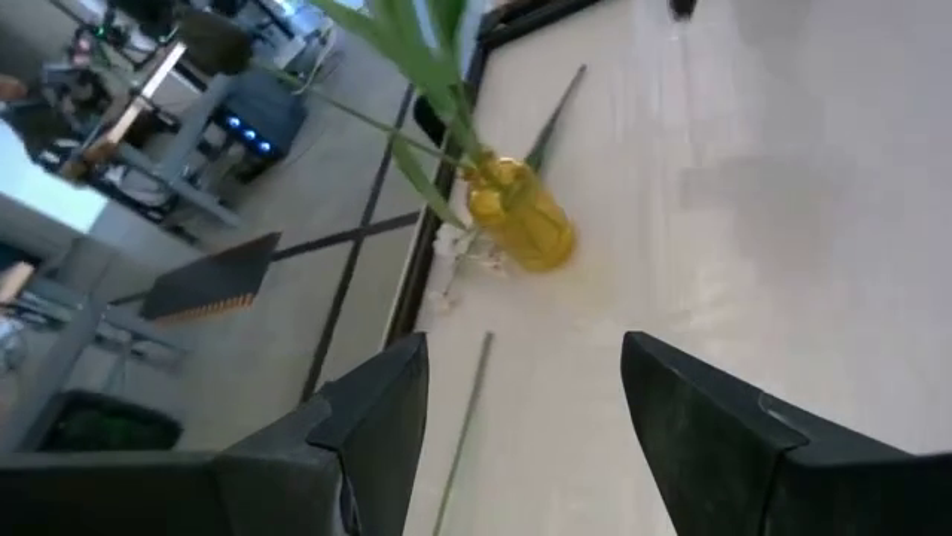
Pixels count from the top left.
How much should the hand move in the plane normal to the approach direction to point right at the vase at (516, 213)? right by 0.019 m, down by 0.035 m
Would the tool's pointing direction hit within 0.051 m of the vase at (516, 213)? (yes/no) yes
